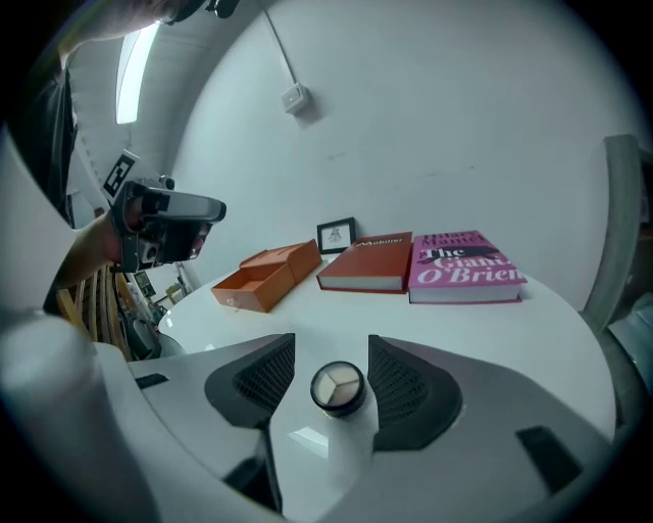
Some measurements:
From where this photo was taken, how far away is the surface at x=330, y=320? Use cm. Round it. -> 23 cm
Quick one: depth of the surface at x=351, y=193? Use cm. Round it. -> 47 cm
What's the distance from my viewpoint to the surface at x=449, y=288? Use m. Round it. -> 0.17 m
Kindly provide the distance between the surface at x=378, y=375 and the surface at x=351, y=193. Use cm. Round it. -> 48 cm
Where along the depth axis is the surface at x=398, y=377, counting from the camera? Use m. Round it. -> 0.07 m
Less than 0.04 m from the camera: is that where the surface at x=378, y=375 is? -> No
